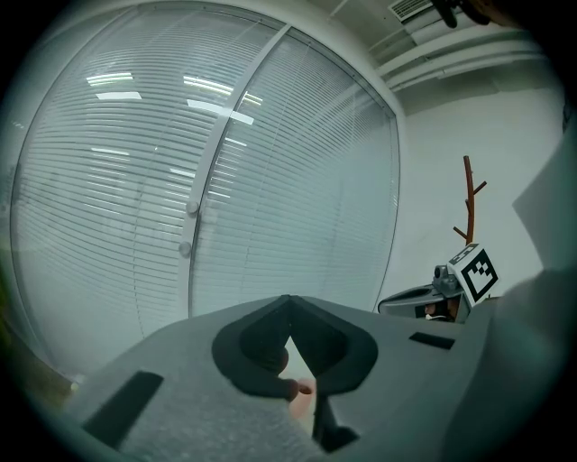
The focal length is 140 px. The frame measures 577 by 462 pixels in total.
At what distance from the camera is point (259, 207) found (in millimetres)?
402

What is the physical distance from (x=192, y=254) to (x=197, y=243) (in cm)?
3.5

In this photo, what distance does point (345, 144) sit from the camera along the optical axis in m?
0.547

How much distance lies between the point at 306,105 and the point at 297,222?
482 mm

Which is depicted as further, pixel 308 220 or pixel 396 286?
pixel 396 286

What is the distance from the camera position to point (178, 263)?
0.981 feet

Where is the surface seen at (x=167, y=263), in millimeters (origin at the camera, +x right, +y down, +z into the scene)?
(-327, 91, 287)

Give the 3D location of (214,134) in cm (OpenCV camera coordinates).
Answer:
(-20.9, -26.2, 30.4)

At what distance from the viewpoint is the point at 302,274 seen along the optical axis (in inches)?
19.54

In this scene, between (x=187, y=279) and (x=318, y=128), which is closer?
(x=187, y=279)

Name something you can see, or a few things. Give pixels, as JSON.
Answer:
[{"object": "vase", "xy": [300, 399]}]

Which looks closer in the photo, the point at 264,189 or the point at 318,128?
the point at 264,189

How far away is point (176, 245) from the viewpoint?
0.971ft

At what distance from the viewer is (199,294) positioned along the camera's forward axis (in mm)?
339

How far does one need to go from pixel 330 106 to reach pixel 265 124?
0.367 metres

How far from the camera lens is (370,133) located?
2.105 ft

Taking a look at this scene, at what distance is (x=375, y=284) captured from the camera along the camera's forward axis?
77.7 cm

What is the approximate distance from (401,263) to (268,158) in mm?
1009
